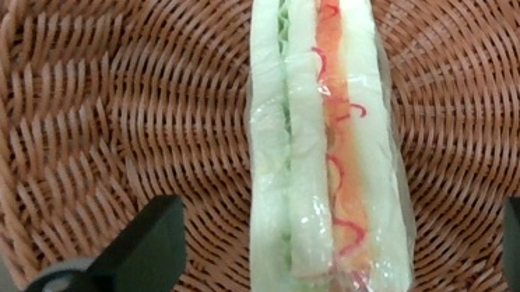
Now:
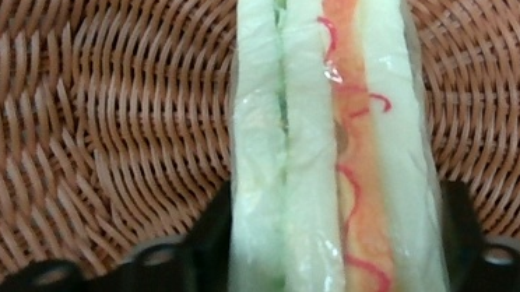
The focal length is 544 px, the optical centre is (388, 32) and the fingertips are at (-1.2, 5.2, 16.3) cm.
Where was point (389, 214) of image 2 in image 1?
[364, 187]
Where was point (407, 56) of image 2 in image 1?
[378, 76]
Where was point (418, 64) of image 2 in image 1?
[388, 82]
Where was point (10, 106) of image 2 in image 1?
[61, 120]
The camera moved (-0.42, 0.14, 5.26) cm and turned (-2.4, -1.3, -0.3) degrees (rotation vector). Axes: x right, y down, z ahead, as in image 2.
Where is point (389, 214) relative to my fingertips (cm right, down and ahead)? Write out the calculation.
Match in image 1: (364, 187)
Lens distortion: small
With the camera's turn undone = (364, 187) rotated by (2.4, 1.3, 0.3) degrees = (376, 162)
Shift in y = 162 - 214 = -52 px
Pixels from centre = 162 - 32 = 130 px
Depth = (focal length * move down - pixels from centre * move ahead) / shift = (544 * 0.14 - 130 * 5.26) / (-52) = (76.16 - 683.8) / (-52) = -607.64 / (-52) = 11.7 cm
Right of the camera = (x - centre x) * depth / focal length = (389 - 388) * 11.7 / 544 = 0.0 cm
Down from the camera = (y - centre y) * depth / focal length = (214 - 32) * 11.7 / 544 = 3.9 cm
Offset = (right, down, depth) - fingertips = (0.0, 3.9, 11.7) - (-1.2, 5.2, 16.3) = (1.2, -1.3, -4.6) cm
If I closed now, would that point be between the fingertips? no
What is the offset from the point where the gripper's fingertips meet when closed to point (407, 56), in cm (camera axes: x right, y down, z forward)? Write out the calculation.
Match in image 1: (378, 76)
Lens distortion: small
With the camera's turn undone = (378, 76) rotated by (2.4, 1.3, 0.3) degrees = (390, 53)
Shift in x = 390 - 407 = -17 px
Pixels from centre = 390 - 388 = 2 px
Depth = (focal length * move right - pixels from centre * move ahead) / shift = (544 * (-0.42) - 2 * 5.26) / (-17) = (-228.48 - 10.52) / (-17) = -239 / (-17) = 14.1 cm
Right of the camera = (x - centre x) * depth / focal length = (407 - 388) * 14.1 / 544 = 0.5 cm
Down from the camera = (y - centre y) * depth / focal length = (56 - 32) * 14.1 / 544 = 0.6 cm
Offset = (right, down, depth) - fingertips = (0.5, 0.6, 14.1) - (-1.2, 5.2, 16.3) = (1.7, -4.6, -2.2) cm
If I closed now, would that point be between the fingertips? no
